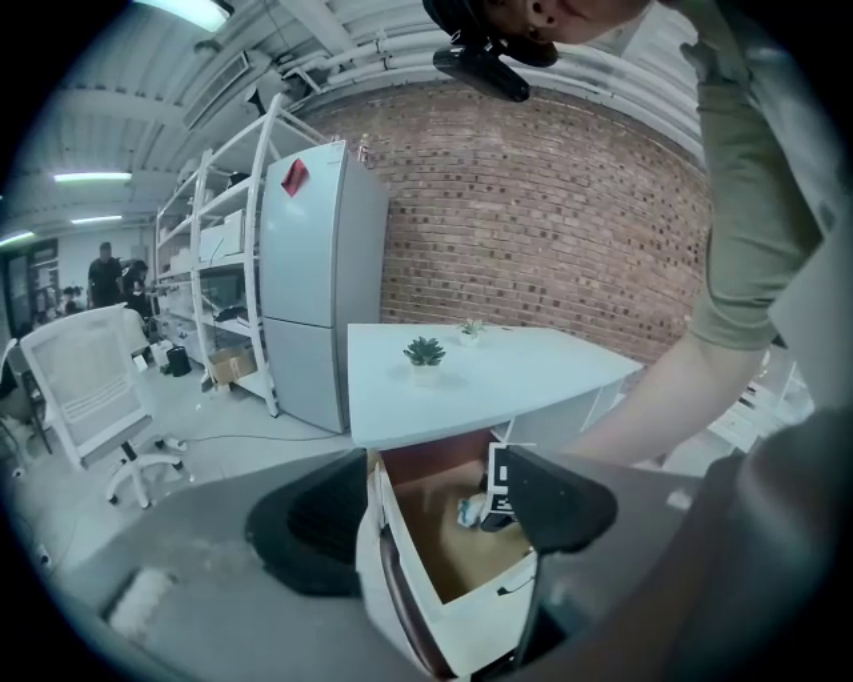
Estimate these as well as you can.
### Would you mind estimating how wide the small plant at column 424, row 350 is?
The real width of the small plant at column 424, row 350 is roughly 6.2 centimetres.

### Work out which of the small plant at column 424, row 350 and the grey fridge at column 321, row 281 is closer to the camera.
Between the small plant at column 424, row 350 and the grey fridge at column 321, row 281, the one that comes first in depth is the small plant.

